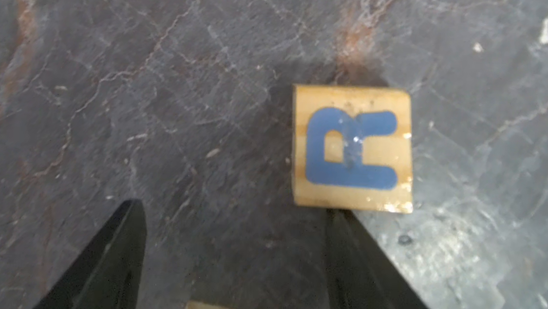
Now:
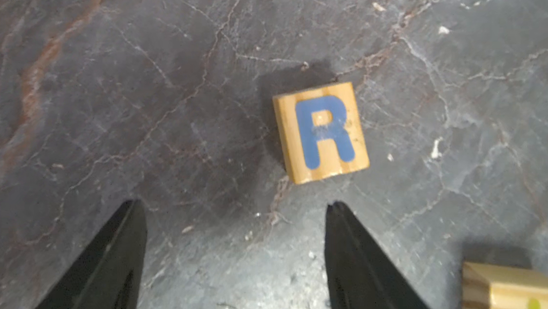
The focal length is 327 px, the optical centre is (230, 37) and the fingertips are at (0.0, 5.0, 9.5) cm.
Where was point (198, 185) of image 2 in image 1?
[221, 100]
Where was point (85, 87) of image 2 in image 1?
out of view
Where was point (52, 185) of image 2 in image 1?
[56, 109]
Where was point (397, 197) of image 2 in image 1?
[492, 99]
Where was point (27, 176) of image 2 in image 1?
[29, 101]
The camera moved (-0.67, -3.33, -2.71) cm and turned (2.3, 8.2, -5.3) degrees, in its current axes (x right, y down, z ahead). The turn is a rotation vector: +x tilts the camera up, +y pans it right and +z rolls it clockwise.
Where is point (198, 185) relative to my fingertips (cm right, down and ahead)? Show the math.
In image 1: (221, 100)
Lens distortion: small
With the camera's turn undone = (221, 100) rotated by (-2.3, -8.2, 5.3) degrees = (167, 112)
Shift in y = 112 - 185 = -73 px
Pixels from centre = 112 - 37 = 75 px
Depth = (focal length · move down - pixels from centre · move ahead) / shift = (327 · (-3.33) - 75 · (-2.71)) / (-73) = (-1088.91 - (-203.25)) / (-73) = -885.66 / (-73) = 12.1 cm
Right of the camera ≈ -1.2 cm
Down from the camera ≈ 5.2 cm
From the fingertips = (right, down, depth) - fingertips = (-1.2, 5.2, 12.1) - (0.0, 5.0, 9.5) = (-1.2, 0.2, 2.6) cm
Between the fingers? no
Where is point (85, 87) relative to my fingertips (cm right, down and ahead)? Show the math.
In image 1: out of view, so can't triangulate
Estimated depth ≈ 13.4 cm
Right of the camera ≈ -6.0 cm
Down from the camera ≈ 1.9 cm
From the fingertips = (right, down, depth) - fingertips = (-6.0, 1.9, 13.4) - (0.0, 5.0, 9.5) = (-6.0, -3.1, 3.9) cm
Between the fingers? no
